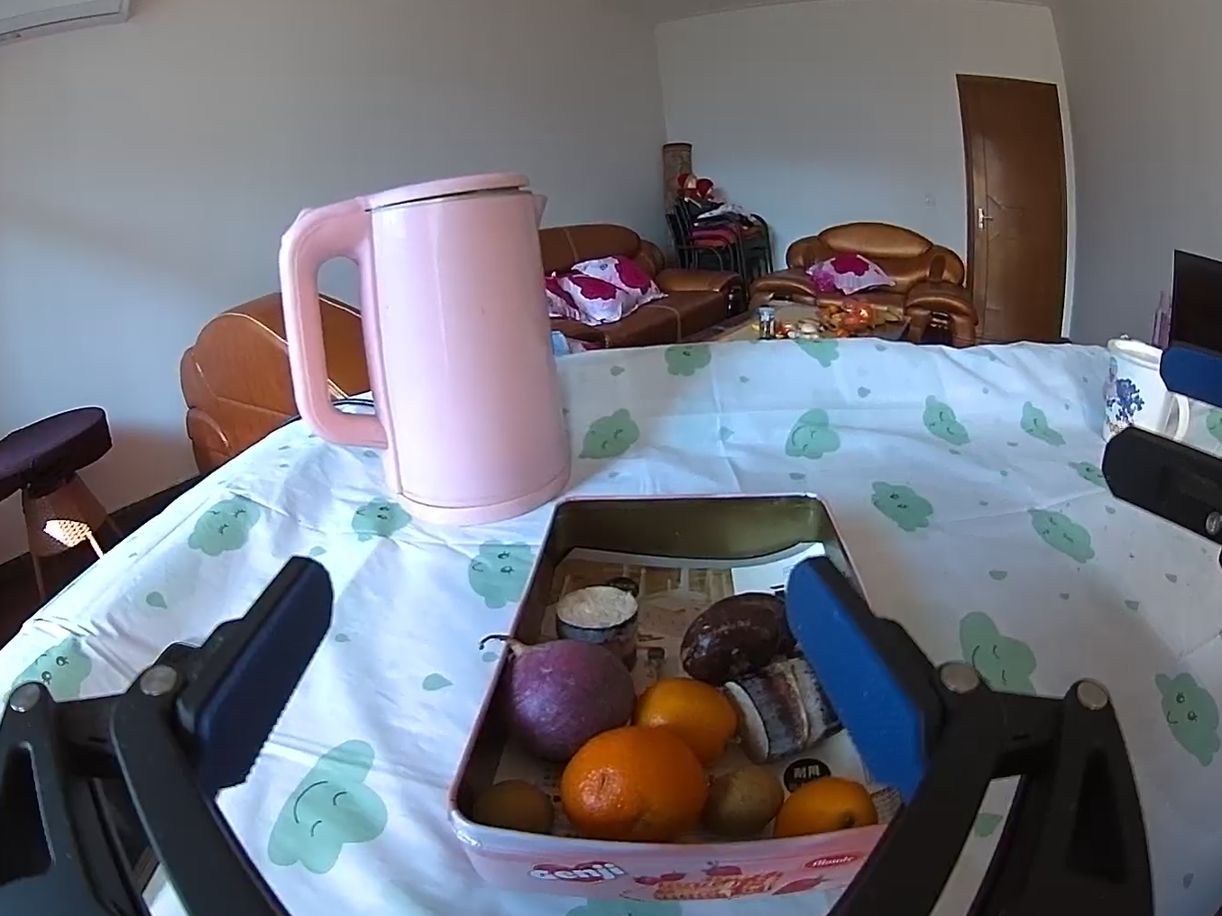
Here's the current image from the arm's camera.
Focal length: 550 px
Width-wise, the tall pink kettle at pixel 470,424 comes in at 18cm.
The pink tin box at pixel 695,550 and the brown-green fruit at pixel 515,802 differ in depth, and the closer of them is the brown-green fruit.
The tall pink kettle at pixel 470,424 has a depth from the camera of 36cm.
